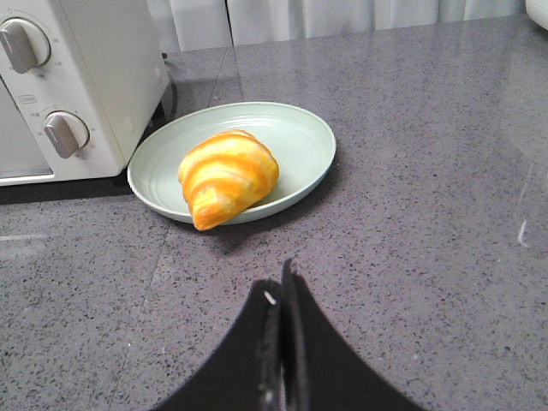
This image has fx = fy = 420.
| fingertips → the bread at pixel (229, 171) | 0.208 m |
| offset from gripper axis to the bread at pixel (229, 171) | 0.036 m to the left and 0.023 m down |
